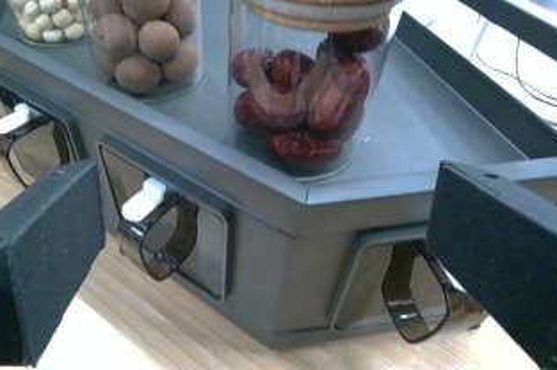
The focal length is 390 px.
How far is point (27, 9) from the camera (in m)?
0.22
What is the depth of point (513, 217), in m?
0.07
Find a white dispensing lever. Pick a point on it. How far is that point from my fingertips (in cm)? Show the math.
Where the fingertips would meet: pixel (261, 180), depth ≈ 11.2 cm
White dispensing lever: pixel (145, 201), depth ≈ 16.2 cm
Ahead = object depth - fingertip depth = 16.2 - 11.2 = 5.0 cm
Right of the fingertips ≈ -4.5 cm
Down from the fingertips ≈ 1.2 cm
Distance = √(ahead² + right² + down²) = √(5.0² + (-4.5)² + 1.2²) = 6.8 cm
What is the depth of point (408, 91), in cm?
20.4
